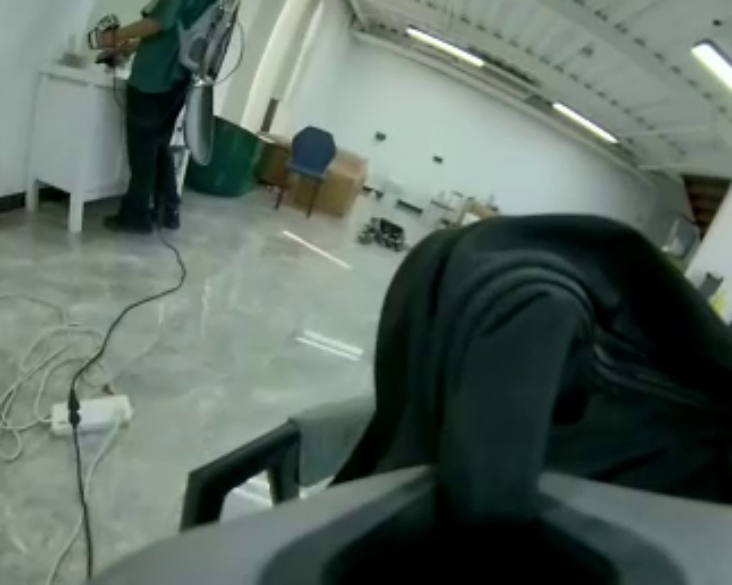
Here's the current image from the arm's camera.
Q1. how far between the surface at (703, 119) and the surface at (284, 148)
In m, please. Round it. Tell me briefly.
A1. Approximately 4.4 m.

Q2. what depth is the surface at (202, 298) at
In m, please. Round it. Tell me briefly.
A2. Approximately 1.5 m.

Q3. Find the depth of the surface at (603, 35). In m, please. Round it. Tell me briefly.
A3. I'd estimate 2.2 m.

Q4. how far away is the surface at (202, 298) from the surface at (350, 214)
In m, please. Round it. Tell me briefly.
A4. About 2.6 m.

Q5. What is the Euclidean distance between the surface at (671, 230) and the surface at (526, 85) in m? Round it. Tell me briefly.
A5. approx 3.1 m

